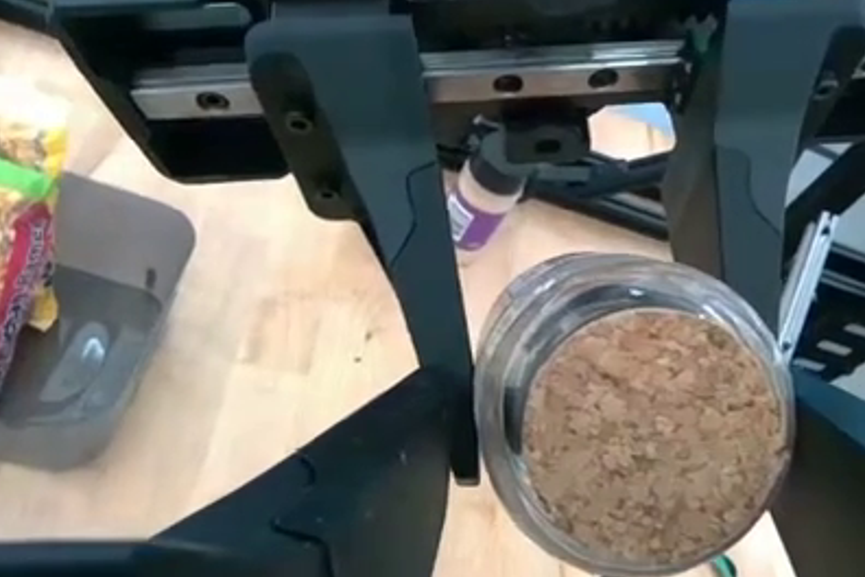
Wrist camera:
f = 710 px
<question>If you covered the left half of this photo with your hand, would most of the cork stopper still be visible?</question>
<answer>Yes</answer>
<question>Which side should I shove the grey bin seen at x=112, y=333 from, left or right, so it slides out of the frame across the closer side edge?</question>
<answer>Right</answer>
<question>If a marble started at the cork stopper and rolled straight toward the right edge of the photo, would it cross the photo's centre line?</question>
<answer>No</answer>
<question>Measuring sideways from the grey bin seen at x=112, y=333, which edge of the frame, right or left, could a ruler reach in the shortest distance?</question>
<answer>Left</answer>
